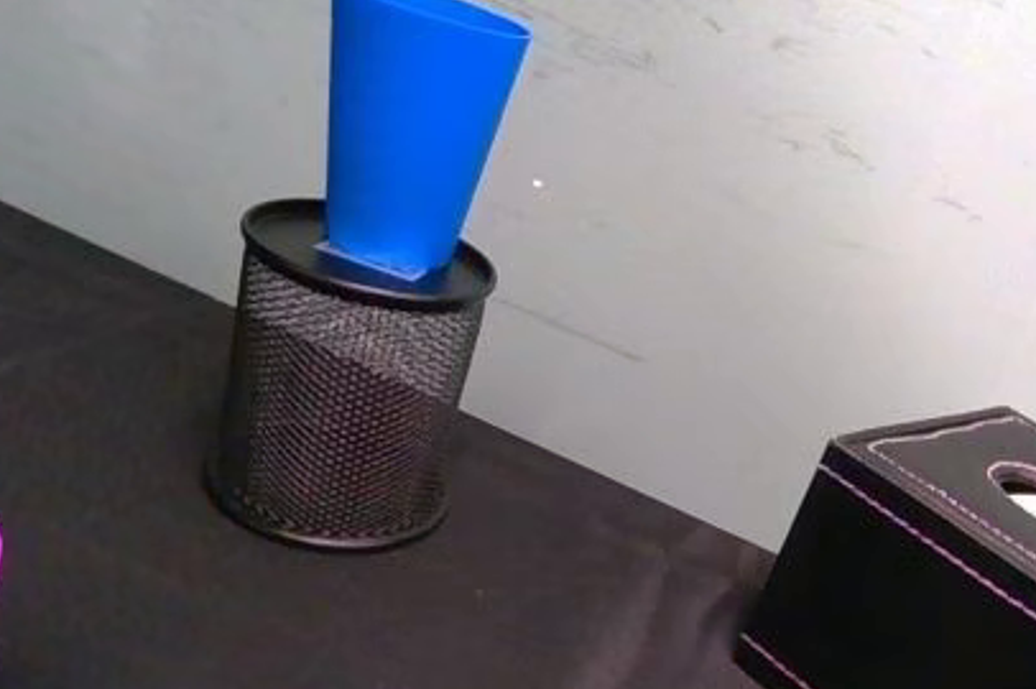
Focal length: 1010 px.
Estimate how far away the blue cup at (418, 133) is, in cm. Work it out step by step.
True size ≈ 5.1 cm
Edges: (329, 102), (486, 157)
Size in the image = √((486 − 329)² + (157 − 102)²) = 166 px
Distance from the camera = focal length × true size / size in the image = 1010 × 5.1 / 166 = 31.0 cm
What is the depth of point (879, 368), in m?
0.658
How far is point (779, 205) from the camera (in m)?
0.641
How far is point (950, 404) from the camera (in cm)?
65.1
